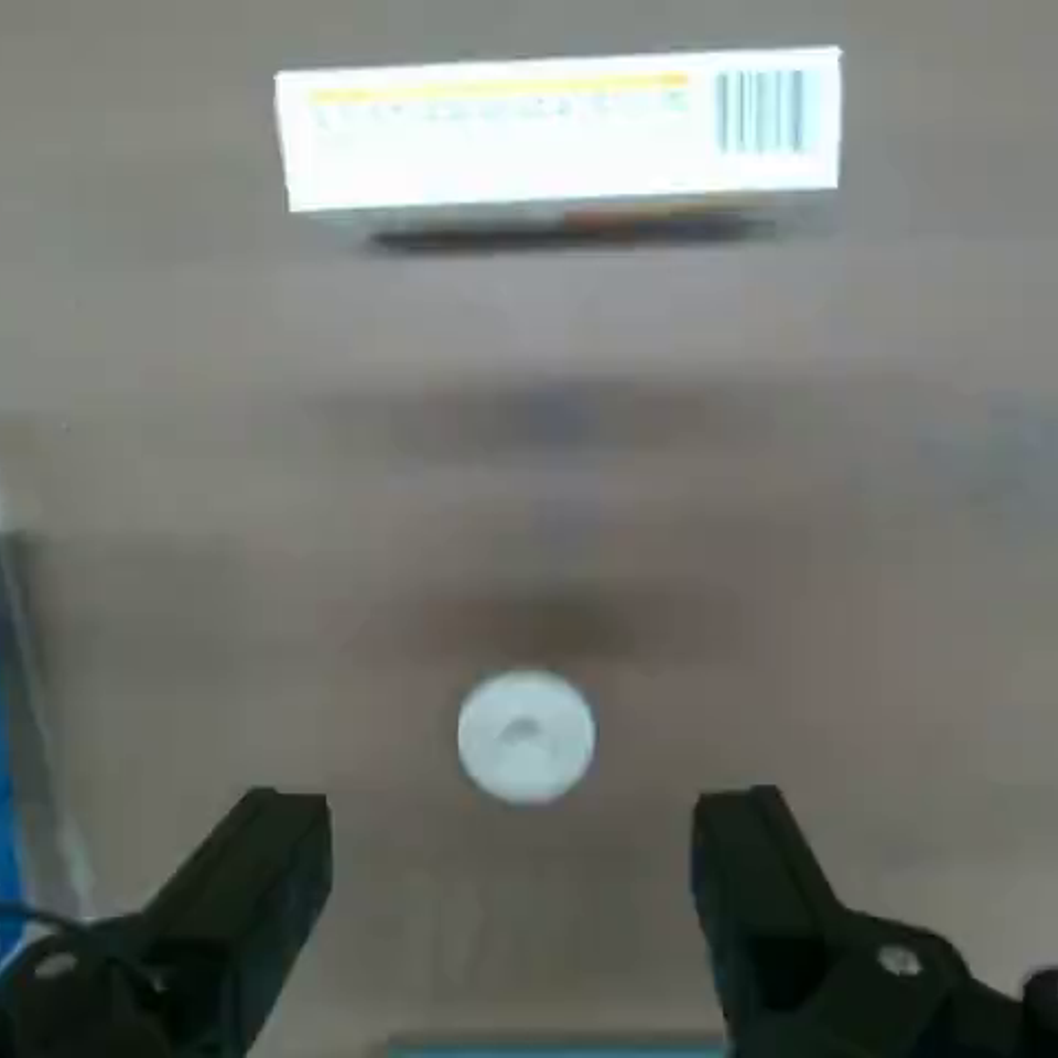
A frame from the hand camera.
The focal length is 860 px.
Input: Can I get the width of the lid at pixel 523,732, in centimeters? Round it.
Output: 6
